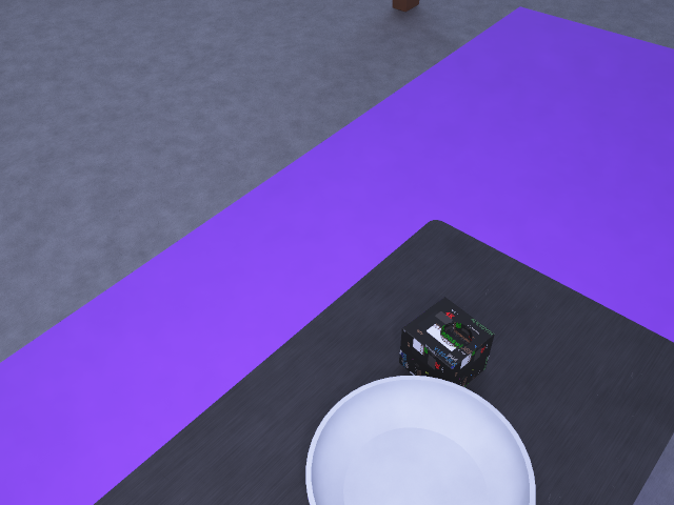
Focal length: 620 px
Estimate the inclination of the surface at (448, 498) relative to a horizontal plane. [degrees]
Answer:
~0°
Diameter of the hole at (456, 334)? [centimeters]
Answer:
~3 centimetres
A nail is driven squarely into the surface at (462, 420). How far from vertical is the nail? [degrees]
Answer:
~46°
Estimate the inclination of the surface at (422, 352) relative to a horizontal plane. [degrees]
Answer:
~89°
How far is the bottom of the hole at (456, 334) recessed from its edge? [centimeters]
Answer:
~1 centimetre
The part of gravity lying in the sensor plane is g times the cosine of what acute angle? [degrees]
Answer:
~44°
